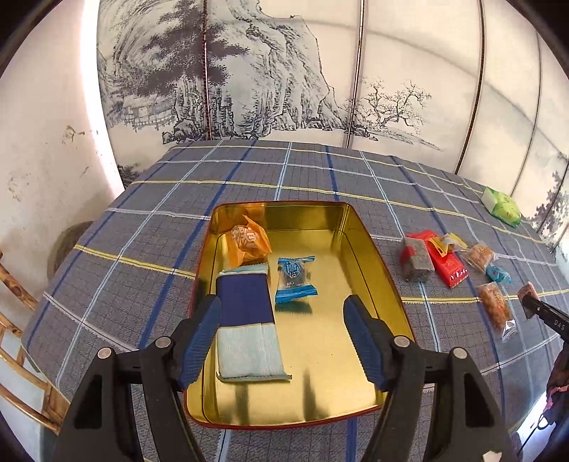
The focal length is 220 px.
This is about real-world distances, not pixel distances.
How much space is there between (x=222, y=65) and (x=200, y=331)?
75.9cm

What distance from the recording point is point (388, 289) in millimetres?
189

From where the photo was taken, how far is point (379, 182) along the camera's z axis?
44.4cm

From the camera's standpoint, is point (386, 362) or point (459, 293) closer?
point (386, 362)

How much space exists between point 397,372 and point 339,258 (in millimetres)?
218

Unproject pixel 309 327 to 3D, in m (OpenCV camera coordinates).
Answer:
(0.026, 0.084, 0.204)

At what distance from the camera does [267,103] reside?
24.40 inches

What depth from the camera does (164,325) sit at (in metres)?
0.191

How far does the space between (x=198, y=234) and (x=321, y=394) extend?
25.0 cm

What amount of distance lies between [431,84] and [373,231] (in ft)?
2.212

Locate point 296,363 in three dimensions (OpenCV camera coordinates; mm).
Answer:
(12, 110, 176)

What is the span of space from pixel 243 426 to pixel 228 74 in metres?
0.805

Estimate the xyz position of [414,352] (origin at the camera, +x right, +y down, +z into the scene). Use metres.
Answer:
(0.049, 0.041, 0.063)

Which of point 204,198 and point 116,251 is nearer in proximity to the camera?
point 116,251

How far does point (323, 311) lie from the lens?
21.7 cm

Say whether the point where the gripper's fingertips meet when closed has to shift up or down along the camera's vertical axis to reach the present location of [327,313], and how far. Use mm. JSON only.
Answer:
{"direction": "down", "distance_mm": 40}

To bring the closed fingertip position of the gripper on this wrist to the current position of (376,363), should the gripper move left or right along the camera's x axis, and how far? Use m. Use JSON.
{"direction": "right", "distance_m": 0.035}

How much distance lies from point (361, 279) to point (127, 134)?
96.2 cm

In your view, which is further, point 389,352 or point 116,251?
point 116,251

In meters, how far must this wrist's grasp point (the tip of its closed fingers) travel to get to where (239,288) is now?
0.092

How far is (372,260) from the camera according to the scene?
22.1 cm

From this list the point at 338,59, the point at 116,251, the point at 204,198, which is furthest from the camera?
the point at 338,59

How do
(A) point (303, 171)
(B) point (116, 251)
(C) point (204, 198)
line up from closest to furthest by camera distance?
(B) point (116, 251)
(C) point (204, 198)
(A) point (303, 171)

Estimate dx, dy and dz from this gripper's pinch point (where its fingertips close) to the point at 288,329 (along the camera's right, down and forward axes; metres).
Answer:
(0.005, 0.051, 0.071)

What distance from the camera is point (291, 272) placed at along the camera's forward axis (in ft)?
0.729

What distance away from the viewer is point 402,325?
0.525 feet

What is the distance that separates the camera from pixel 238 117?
2.138ft
